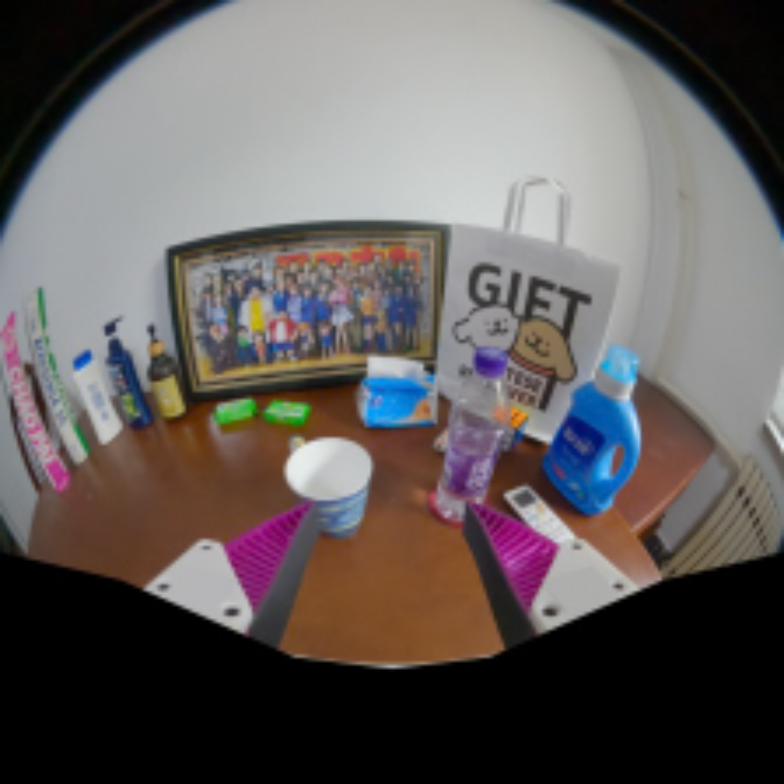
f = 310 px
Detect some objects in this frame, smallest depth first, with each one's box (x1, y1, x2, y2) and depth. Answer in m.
1. clear plastic bottle: [430, 346, 511, 525], 0.283 m
2. blue detergent bottle: [542, 346, 640, 514], 0.326 m
3. white blue paper cup: [284, 438, 374, 539], 0.357 m
4. white remote control: [504, 486, 574, 542], 0.389 m
5. white gift bag: [438, 178, 620, 444], 0.417 m
6. amber pump bottle: [147, 326, 186, 420], 0.465 m
7. small green packet: [214, 399, 259, 424], 0.538 m
8. small green packet: [262, 399, 312, 427], 0.539 m
9. blue tissue pack: [357, 374, 438, 427], 0.547 m
10. framed group photo: [168, 220, 448, 399], 0.560 m

